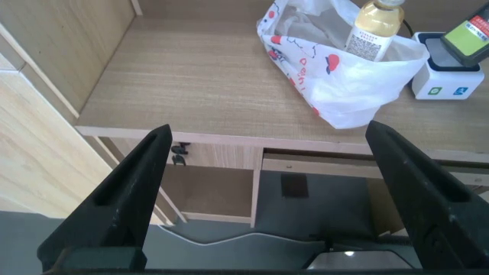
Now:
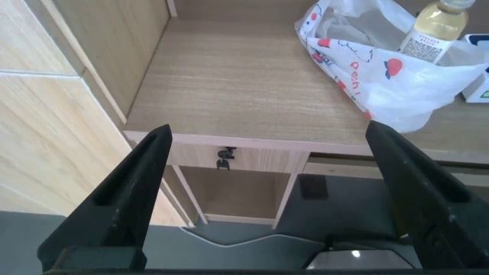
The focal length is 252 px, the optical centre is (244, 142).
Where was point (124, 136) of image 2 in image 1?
[77, 131]
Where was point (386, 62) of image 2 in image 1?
[327, 57]
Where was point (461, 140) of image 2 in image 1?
[407, 135]
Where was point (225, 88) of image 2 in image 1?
[180, 85]
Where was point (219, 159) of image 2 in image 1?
[173, 154]
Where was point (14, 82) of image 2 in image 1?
out of view
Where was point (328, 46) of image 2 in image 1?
[279, 43]
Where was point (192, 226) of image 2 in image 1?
[171, 224]
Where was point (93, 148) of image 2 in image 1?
[51, 144]
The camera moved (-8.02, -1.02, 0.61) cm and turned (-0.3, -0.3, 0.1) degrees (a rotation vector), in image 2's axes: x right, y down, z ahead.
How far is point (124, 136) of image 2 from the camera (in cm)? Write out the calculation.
Same point in image 1: (77, 131)
Lens distortion: small
With the camera's turn undone = (77, 131) rotated by (0.3, 0.3, -0.1) degrees = (79, 130)
Parallax in x = 79 − 124 = -45 px
Pixels from centre = 79 − 244 = -165 px
Depth = (focal length × move right − pixels from centre × move ahead) ÷ parallax = (252 × (-8.02) − (-165) × 0.61) ÷ (-45) = (-2021.04 − (-100.65)) ÷ (-45) = -1920.39 ÷ (-45) = 42.7 cm
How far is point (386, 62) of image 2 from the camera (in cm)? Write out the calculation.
Same point in image 1: (327, 57)
Lens distortion: small
With the camera's turn undone = (327, 57) rotated by (0.3, 0.3, -0.1) degrees = (328, 55)
Parallax in x = 328 − 386 = -58 px
Pixels from centre = 328 − 244 = 84 px
Depth = (focal length × move right − pixels from centre × move ahead) ÷ parallax = (252 × (-8.02) − 84 × 0.61) ÷ (-58) = (-2021.04 − 51.24) ÷ (-58) = -2072.28 ÷ (-58) = 35.7 cm
